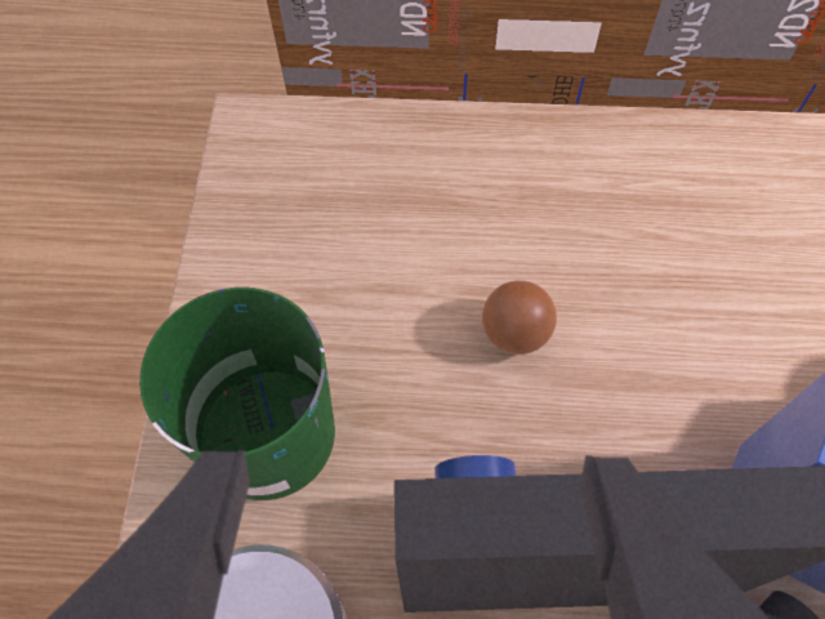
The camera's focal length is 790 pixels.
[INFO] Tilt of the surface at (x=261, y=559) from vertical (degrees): 89
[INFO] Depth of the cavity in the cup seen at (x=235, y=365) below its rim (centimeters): 9
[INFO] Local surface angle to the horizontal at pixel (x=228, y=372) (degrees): 87
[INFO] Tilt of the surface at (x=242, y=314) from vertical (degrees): 3
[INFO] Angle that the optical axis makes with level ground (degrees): 63
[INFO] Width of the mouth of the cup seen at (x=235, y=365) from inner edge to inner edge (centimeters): 8
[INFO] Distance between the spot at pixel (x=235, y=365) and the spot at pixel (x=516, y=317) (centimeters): 16
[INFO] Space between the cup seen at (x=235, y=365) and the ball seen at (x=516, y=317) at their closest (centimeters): 10
